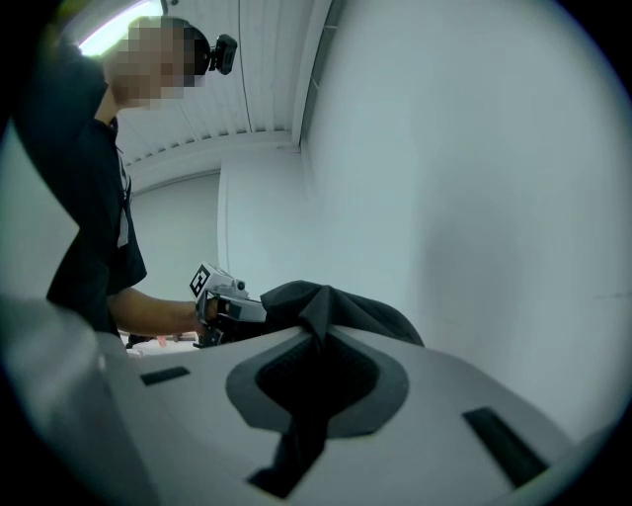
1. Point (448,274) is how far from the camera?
About 1.0 feet.
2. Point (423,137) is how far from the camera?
About 1.0 feet.
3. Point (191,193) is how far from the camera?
About 4.8 feet.
